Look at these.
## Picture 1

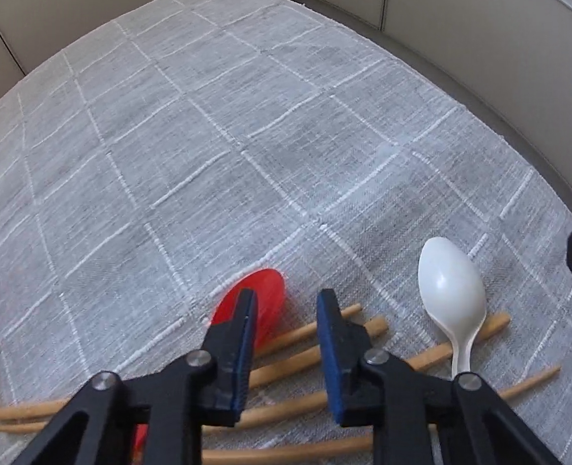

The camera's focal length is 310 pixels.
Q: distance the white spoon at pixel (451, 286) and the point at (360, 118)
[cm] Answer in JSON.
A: {"estimate_cm": 11.5}
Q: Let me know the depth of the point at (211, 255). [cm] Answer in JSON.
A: {"estimate_cm": 15.0}
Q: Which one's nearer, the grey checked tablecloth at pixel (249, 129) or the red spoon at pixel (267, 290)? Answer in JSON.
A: {"estimate": "red spoon"}
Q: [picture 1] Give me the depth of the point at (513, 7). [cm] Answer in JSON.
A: {"estimate_cm": 31.0}
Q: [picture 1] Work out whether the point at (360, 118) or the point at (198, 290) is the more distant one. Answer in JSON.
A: {"estimate": "point at (360, 118)"}
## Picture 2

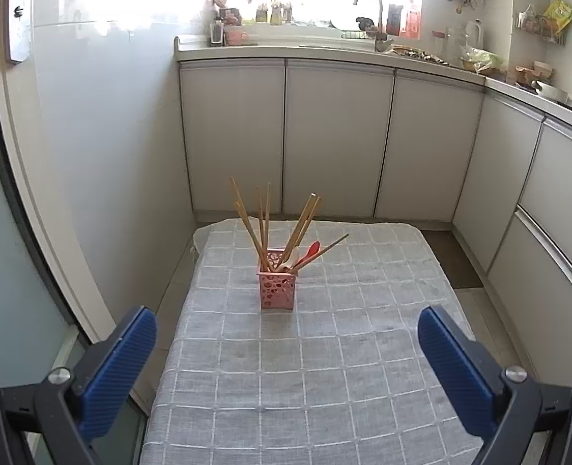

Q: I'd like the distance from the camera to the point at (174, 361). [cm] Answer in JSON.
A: {"estimate_cm": 47.1}
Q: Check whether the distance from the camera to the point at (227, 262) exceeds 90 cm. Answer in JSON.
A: {"estimate": false}
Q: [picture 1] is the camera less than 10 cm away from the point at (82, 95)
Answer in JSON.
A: {"estimate": false}
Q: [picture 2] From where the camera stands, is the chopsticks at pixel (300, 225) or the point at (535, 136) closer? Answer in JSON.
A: {"estimate": "chopsticks at pixel (300, 225)"}
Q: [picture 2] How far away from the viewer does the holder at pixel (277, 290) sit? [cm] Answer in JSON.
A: {"estimate_cm": 55.4}
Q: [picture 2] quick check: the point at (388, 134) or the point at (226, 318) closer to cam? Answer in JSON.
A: {"estimate": "point at (226, 318)"}
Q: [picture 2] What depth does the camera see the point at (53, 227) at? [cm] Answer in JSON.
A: {"estimate_cm": 34.9}
